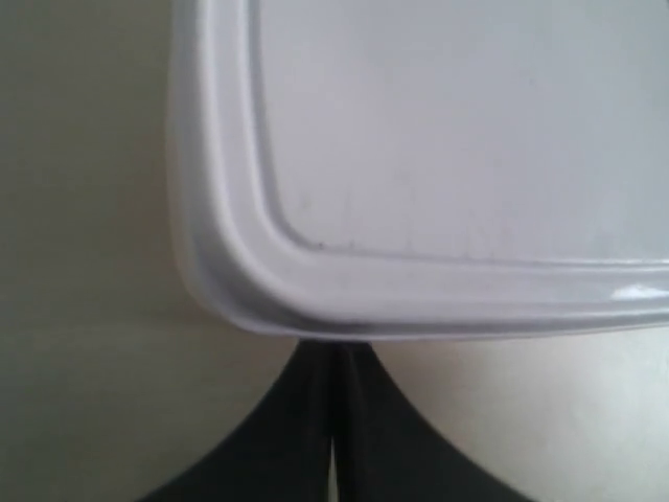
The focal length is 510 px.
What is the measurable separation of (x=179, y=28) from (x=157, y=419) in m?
0.12

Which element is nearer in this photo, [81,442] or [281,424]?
[281,424]

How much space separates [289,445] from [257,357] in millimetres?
85

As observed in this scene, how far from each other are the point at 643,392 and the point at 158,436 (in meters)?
0.20

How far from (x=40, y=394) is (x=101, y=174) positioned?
0.198 feet

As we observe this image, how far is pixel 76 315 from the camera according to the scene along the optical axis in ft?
0.45

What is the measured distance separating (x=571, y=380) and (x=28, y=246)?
0.19 meters

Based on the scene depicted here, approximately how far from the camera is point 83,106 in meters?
0.15

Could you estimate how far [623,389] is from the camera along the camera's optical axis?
0.704 ft

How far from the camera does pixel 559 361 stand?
204mm

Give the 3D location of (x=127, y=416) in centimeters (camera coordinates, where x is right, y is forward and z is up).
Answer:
(-5.4, 13.5, -4.9)

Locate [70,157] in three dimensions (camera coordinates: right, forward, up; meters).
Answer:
(-0.074, 0.146, 0.020)

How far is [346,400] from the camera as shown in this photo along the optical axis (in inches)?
3.41

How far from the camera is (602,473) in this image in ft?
0.65

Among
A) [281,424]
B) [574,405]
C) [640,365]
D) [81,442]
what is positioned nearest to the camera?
[281,424]

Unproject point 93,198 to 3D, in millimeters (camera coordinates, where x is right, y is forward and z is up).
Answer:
(-67, 146, 8)

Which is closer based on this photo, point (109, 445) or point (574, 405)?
point (109, 445)

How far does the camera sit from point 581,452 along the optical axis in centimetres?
19.6

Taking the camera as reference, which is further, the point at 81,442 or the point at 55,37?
the point at 55,37

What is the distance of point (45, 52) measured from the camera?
0.15 metres

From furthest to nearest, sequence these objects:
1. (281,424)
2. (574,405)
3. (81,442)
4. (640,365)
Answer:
1. (640,365)
2. (574,405)
3. (81,442)
4. (281,424)

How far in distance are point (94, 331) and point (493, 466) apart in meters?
0.14

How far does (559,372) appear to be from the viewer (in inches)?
7.96
